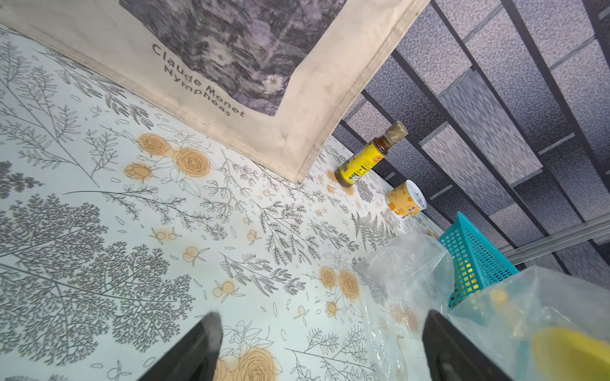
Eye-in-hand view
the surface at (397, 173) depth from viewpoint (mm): 648
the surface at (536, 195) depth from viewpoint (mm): 627
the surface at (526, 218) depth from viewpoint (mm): 686
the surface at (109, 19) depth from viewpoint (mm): 229
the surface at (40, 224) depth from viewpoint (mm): 184
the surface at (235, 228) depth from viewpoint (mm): 277
